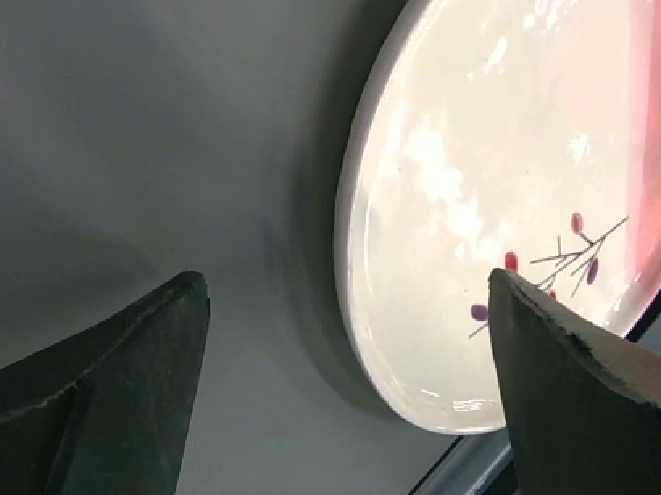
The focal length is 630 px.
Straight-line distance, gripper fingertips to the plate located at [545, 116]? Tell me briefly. Close to 3.9 inches.
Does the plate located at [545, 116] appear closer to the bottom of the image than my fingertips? No.
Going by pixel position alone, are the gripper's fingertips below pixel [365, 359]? No.
